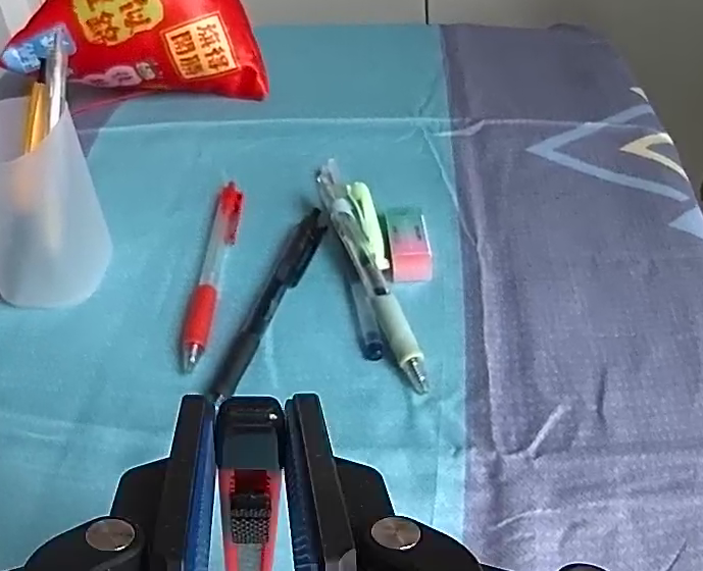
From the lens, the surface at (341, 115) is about 42.1 centimeters away.
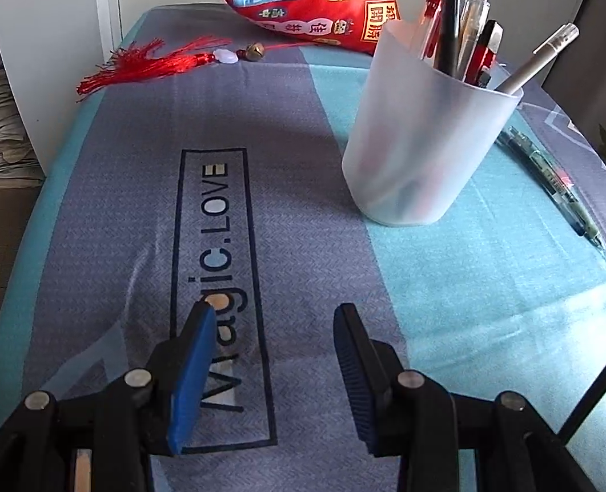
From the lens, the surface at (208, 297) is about 14.8 centimeters away.
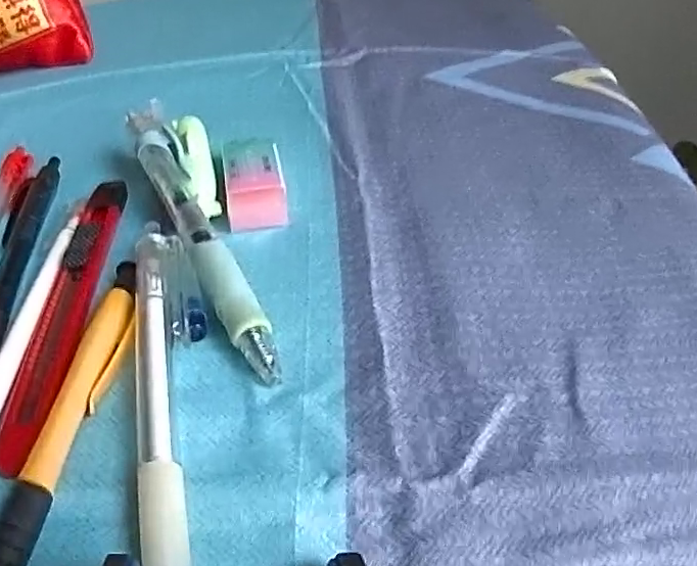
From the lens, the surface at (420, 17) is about 36.0 centimeters away.
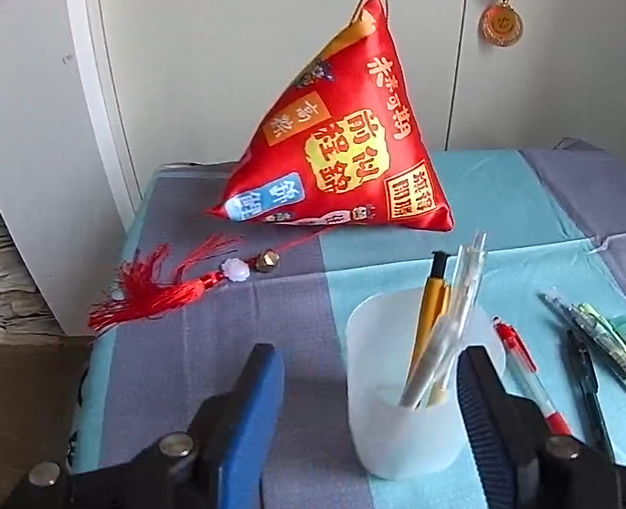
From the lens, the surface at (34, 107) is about 55.5 centimeters away.
